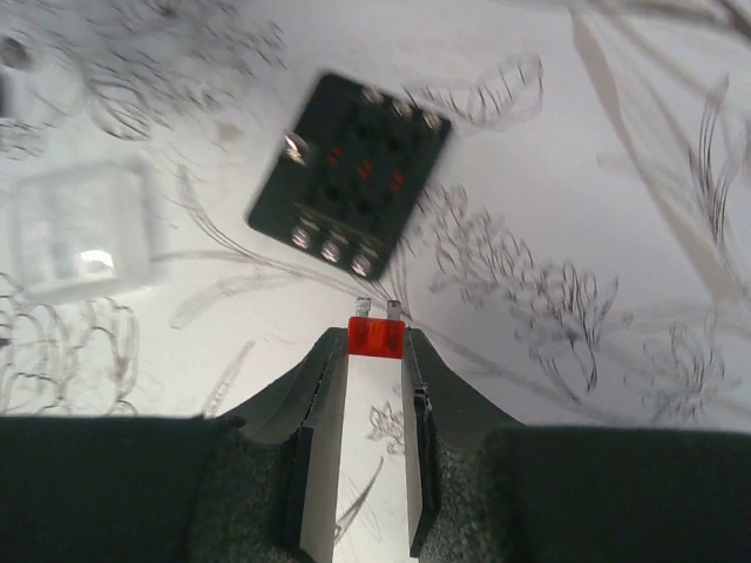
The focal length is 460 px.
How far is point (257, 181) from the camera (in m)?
0.223
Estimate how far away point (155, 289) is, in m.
0.220
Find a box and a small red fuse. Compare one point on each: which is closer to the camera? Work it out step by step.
Box: at (350, 174), depth ~ 19.9 cm
Small red fuse: at (377, 337), depth ~ 14.9 cm
Compare the depths: 14.9 < 19.9
Closer: small red fuse
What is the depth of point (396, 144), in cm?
19.9
